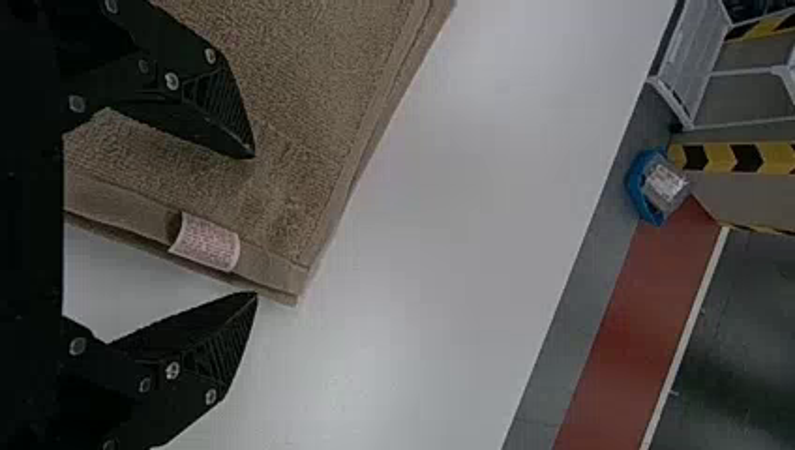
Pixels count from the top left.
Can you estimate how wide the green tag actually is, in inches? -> Not visible.
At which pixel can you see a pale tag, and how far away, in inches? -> (205, 244), 6.9 inches
